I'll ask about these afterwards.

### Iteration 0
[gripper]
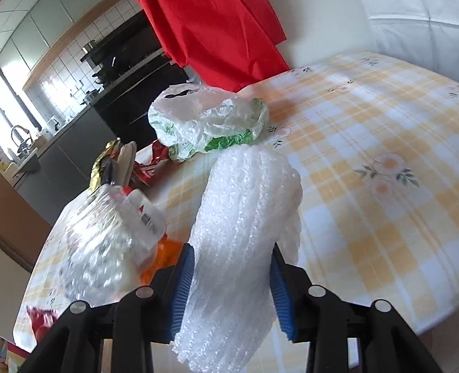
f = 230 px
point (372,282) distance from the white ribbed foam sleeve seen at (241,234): 12.3 centimetres
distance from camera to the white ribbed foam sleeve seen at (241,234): 10.2 centimetres

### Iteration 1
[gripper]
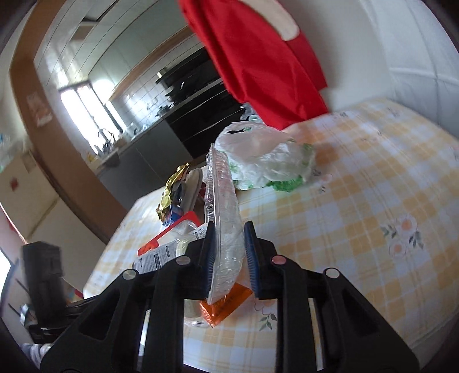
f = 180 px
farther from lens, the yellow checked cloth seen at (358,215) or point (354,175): Point (354,175)
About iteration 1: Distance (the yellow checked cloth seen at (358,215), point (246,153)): 22.6 centimetres
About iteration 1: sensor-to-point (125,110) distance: 247.2 centimetres

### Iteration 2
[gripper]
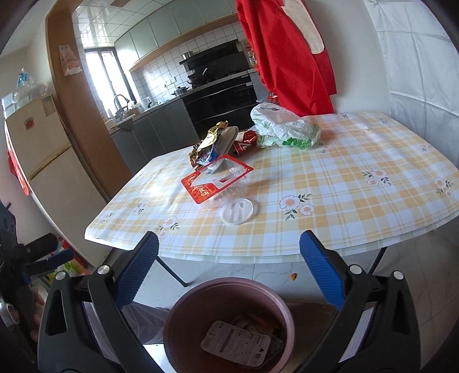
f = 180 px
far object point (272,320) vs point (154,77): Point (154,77)
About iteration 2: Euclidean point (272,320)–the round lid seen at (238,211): 31.3 centimetres
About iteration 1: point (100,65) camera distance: 167.0 centimetres
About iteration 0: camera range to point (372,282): 13.9 centimetres
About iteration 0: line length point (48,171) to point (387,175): 197.5 centimetres
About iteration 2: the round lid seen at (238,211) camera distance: 34.0 centimetres
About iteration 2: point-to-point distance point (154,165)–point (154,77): 249.7 centimetres
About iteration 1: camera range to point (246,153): 33.1 centimetres
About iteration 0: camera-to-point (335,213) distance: 20.1 centimetres
